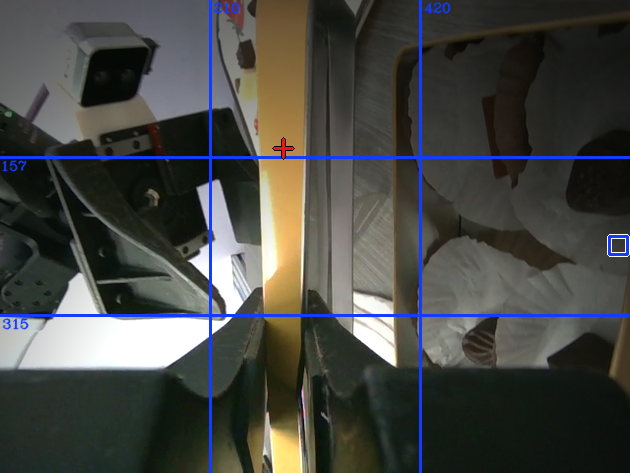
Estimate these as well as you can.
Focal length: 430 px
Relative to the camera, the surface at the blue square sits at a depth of 16.5 cm.
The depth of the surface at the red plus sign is 9.3 cm.
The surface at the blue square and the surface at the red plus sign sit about 14.3 cm from each other.
